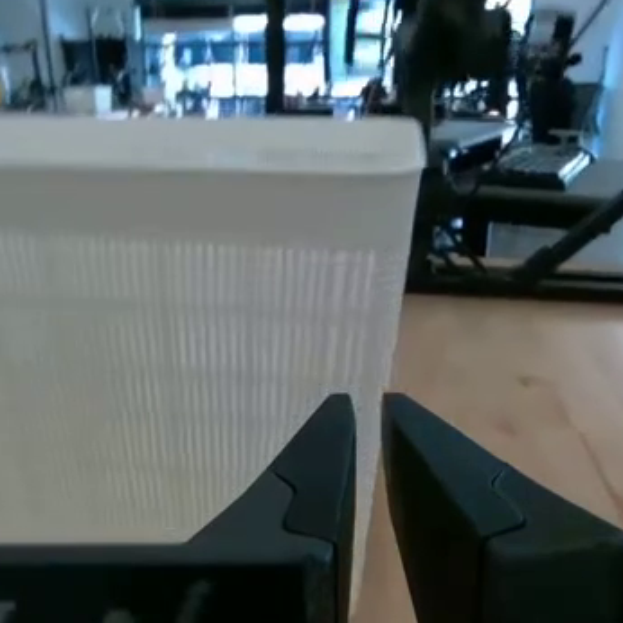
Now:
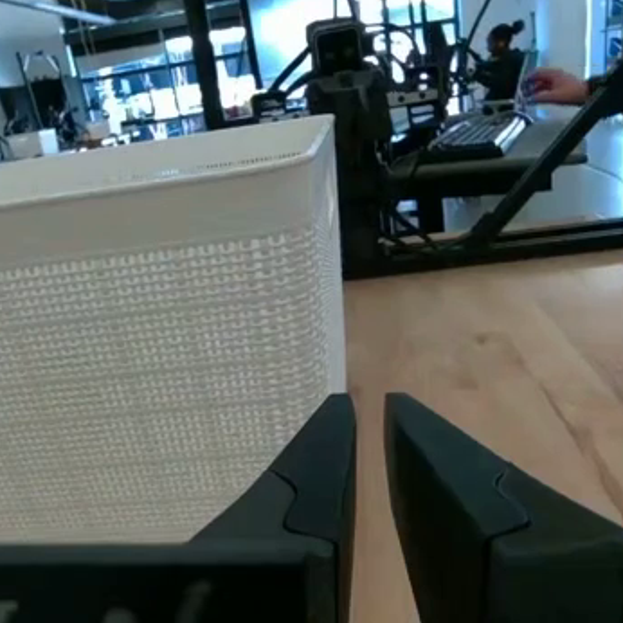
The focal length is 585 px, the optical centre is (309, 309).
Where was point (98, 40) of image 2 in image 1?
[167, 7]
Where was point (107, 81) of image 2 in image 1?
[169, 49]
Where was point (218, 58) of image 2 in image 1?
[288, 44]
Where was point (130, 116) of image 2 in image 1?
[186, 87]
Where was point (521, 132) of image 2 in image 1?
[585, 167]
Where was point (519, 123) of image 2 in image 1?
[584, 158]
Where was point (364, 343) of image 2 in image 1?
[400, 362]
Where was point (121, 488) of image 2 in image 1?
[139, 490]
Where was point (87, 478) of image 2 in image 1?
[104, 473]
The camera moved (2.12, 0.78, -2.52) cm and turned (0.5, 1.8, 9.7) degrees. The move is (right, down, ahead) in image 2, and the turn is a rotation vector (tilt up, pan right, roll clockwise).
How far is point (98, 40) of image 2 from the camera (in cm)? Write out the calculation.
Match in image 1: (167, 7)
Lens distortion: small
Corrected for the turn = (167, 7) rotated by (-0.5, -1.8, -9.7) degrees = (99, 40)
Parallax in x = 99 - 98 = 1 px, too small to triangulate
Depth by eye ≈ 486.5 cm
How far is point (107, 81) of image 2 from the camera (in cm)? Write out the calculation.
Match in image 1: (169, 49)
Lens distortion: small
Corrected for the turn = (169, 49) rotated by (-0.5, -1.8, -9.7) degrees = (108, 82)
Parallax in x = 108 - 107 = 1 px, too small to triangulate
Depth by eye ≈ 480.1 cm
